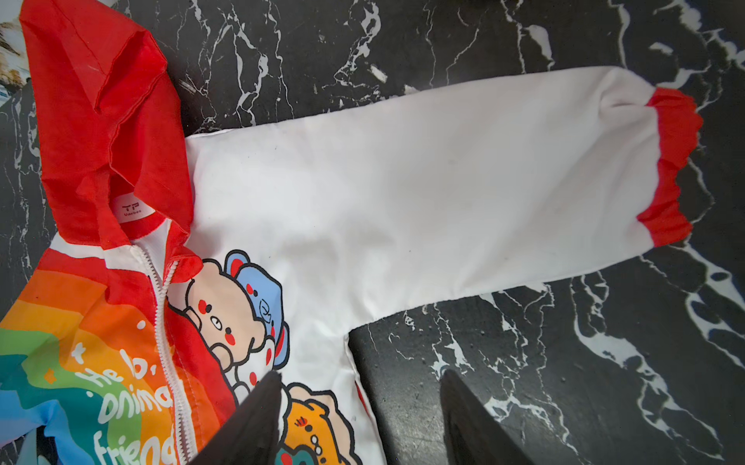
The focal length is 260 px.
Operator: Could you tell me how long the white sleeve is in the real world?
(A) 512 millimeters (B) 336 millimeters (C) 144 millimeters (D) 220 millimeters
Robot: (B)
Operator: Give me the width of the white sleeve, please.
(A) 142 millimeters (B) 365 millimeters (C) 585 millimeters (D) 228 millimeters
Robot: (A)
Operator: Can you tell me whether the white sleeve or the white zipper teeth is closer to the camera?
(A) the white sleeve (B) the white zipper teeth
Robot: (A)
